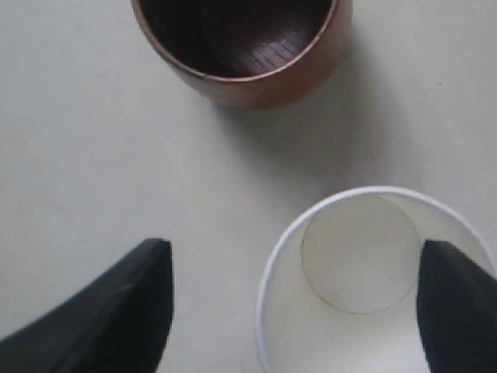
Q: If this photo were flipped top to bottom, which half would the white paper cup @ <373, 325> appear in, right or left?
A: Right.
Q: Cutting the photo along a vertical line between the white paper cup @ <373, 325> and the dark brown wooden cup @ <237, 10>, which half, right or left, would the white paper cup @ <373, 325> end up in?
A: Right.
